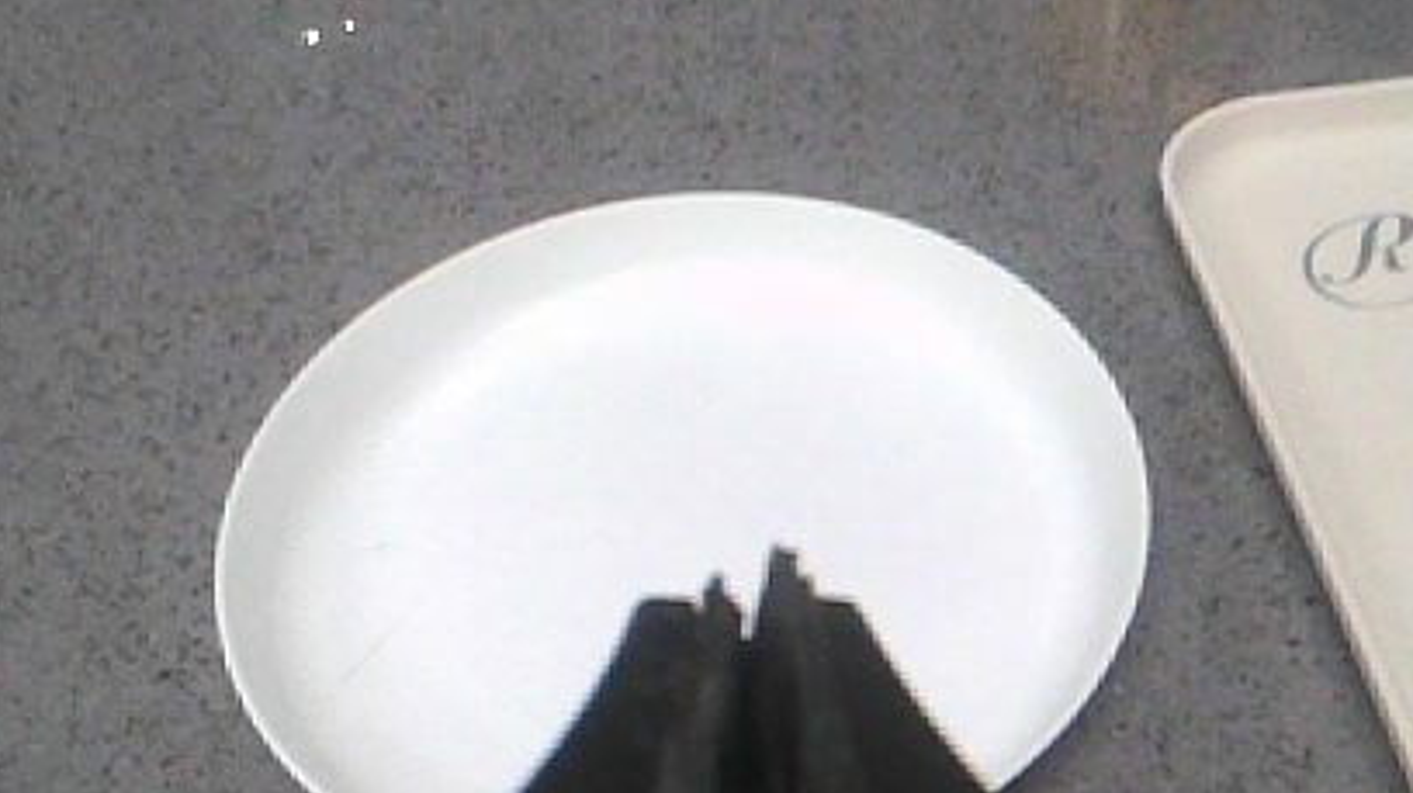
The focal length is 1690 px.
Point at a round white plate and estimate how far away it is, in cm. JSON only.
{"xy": [632, 396], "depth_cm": 39.0}
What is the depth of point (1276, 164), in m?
0.427
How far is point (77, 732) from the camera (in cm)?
33.4
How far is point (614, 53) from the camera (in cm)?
49.6
